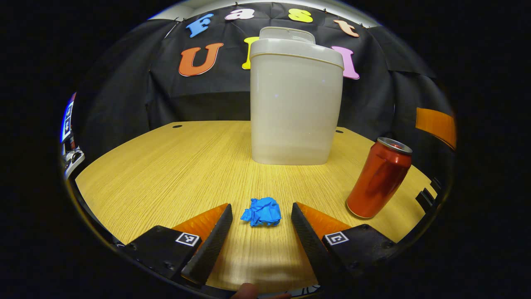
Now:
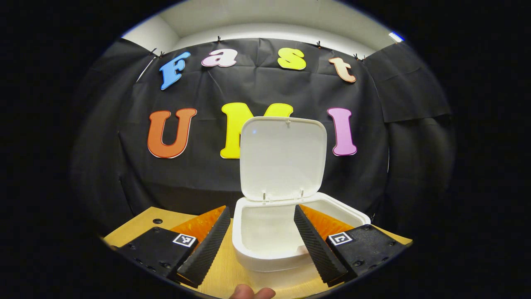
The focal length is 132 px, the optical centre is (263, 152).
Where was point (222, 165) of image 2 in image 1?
[243, 74]
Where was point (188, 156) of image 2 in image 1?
[215, 70]
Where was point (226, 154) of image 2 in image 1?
[247, 66]
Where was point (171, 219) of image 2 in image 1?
[190, 124]
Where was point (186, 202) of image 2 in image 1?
[207, 109]
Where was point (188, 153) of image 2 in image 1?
[215, 69]
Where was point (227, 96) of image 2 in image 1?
[248, 34]
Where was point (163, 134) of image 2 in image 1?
[193, 60]
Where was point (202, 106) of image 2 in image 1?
[227, 40]
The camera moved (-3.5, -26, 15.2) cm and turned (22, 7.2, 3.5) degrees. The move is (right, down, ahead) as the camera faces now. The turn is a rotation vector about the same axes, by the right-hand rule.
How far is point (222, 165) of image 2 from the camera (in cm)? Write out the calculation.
Same point in image 1: (243, 74)
Lens distortion: too large to triangulate
Depth by eye ≈ 55.1 cm
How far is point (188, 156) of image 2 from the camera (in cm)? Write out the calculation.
Same point in image 1: (215, 70)
Lens distortion: too large to triangulate
Depth by eye ≈ 53.1 cm
